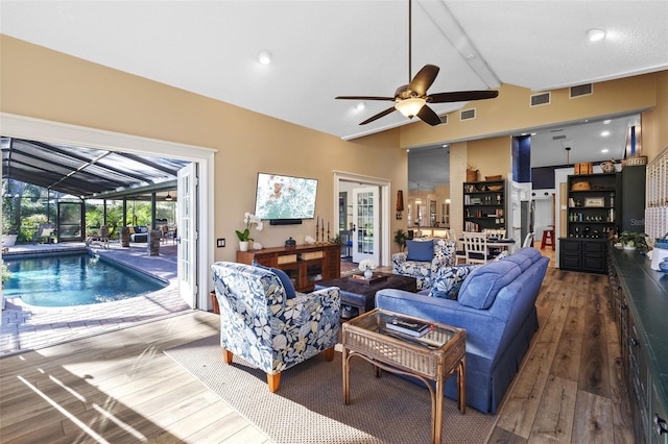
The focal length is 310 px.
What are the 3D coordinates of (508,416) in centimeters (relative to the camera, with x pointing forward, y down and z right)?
(208, 129, 116)

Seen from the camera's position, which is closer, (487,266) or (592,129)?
(487,266)

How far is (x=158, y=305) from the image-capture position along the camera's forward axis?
4551 mm

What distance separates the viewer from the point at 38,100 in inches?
119

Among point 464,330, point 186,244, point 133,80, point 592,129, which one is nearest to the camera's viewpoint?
point 464,330

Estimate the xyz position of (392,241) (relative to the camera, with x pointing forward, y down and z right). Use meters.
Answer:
(7.88, 0.48, 1.48)

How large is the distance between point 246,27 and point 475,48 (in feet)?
10.5

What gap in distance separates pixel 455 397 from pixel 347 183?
8.07 m

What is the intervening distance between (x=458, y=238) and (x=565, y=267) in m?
2.34

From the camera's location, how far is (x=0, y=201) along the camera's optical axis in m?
2.78

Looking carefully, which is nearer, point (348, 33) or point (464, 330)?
point (464, 330)

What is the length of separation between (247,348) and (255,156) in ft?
10.3

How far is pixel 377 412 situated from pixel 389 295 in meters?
0.83

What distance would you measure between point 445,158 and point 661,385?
1055 centimetres

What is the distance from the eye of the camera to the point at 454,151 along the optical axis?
8.72 meters

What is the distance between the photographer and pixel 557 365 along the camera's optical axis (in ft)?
9.09

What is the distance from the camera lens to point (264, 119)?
196 inches

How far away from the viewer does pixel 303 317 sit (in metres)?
2.49

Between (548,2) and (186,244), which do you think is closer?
(548,2)

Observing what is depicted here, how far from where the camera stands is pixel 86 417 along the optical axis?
2.08 metres

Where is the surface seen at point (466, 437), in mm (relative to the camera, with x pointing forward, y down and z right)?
(1892, 1297, 794)

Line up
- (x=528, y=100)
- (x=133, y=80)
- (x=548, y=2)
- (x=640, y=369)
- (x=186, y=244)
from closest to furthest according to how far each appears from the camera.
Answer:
(x=640, y=369)
(x=548, y=2)
(x=133, y=80)
(x=186, y=244)
(x=528, y=100)

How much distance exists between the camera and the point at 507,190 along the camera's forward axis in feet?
26.3
